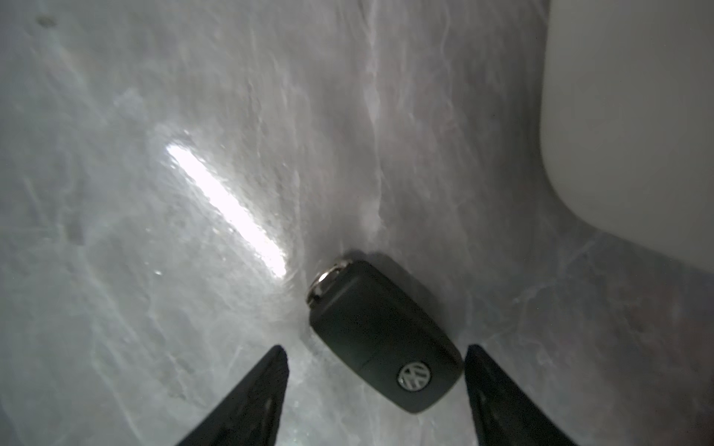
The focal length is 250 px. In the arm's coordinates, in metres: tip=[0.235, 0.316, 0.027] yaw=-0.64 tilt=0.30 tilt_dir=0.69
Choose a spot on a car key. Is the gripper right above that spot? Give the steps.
Car key: at (382, 336)
Spot straight below the gripper: (367, 360)
Gap right in the picture ≈ 0.006 m
Gap up in the picture ≈ 0.009 m
Picture right, in the arm's axes = (cos(yaw), sin(yaw)) = (cos(-0.64), sin(-0.64)) = (0.802, -0.597)
Picture up, in the arm's axes = (-sin(yaw), cos(yaw)) = (0.597, 0.802)
Move = gap right × picture right + gap up × picture up = 0.006 × (0.802, -0.597) + 0.009 × (0.597, 0.802) = (0.010, 0.004) m
New position = tip + move = (0.235, 0.316) + (0.010, 0.004) = (0.245, 0.320) m
Distance to move = √(0.010² + 0.004²) = 0.011 m
Lined up (within 0.02 m)? 0.011 < 0.02, so yes
